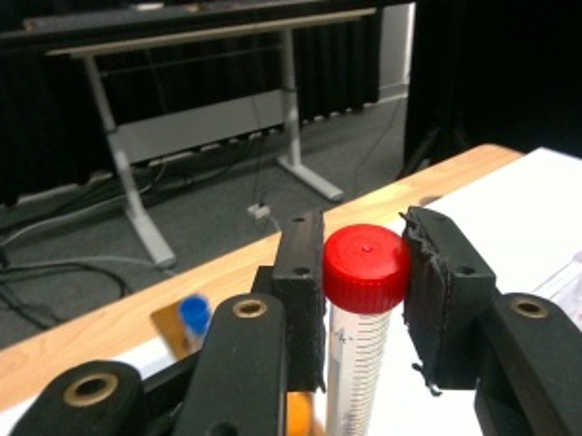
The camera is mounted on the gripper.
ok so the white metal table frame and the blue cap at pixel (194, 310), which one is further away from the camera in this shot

the white metal table frame

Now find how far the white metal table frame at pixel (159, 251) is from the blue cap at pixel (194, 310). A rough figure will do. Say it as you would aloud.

one hundred thirty-six centimetres

